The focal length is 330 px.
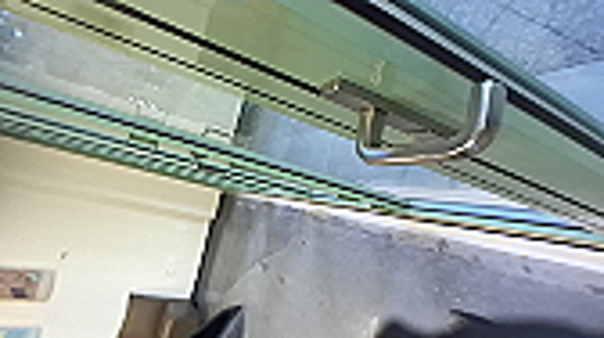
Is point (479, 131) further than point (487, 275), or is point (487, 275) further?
point (487, 275)

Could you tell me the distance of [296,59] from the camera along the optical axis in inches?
10.79

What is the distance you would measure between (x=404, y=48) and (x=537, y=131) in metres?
0.19

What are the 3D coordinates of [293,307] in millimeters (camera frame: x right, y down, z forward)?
(-61, 1034, 2421)

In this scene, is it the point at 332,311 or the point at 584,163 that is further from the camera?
the point at 332,311

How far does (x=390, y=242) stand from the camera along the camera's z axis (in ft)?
5.74

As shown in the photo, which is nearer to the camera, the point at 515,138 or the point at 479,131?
the point at 479,131

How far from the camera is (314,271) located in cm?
230.6

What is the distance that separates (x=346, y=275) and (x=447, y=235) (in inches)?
29.09

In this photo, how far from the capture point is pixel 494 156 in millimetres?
413

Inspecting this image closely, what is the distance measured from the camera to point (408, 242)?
163.9 centimetres

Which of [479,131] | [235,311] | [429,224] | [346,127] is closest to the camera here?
[235,311]

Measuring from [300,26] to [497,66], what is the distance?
0.18 metres

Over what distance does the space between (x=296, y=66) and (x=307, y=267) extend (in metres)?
2.28

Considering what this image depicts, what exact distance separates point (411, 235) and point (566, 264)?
66.1 centimetres

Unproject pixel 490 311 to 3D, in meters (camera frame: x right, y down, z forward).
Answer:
(0.701, 0.526, 1.199)

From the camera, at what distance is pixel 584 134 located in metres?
0.35

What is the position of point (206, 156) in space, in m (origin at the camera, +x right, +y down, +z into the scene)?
(-0.356, -0.048, 1.224)

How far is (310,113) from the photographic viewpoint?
393 millimetres

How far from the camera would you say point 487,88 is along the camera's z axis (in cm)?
20.7

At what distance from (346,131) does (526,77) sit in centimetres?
20.0

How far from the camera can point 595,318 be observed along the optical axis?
0.95 m

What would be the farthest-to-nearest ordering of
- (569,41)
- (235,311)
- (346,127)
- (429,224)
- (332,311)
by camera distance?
(332,311), (429,224), (569,41), (346,127), (235,311)
